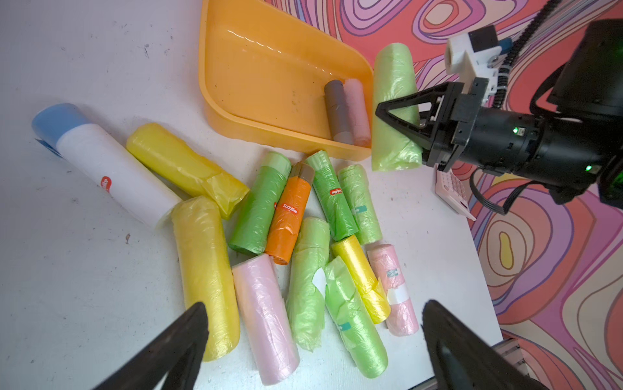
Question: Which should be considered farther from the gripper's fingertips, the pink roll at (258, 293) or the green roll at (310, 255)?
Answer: the green roll

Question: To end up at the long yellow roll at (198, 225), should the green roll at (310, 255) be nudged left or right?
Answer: left

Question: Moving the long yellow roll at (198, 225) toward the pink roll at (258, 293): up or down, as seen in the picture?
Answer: down

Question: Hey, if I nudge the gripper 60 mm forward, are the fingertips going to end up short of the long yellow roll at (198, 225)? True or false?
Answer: true

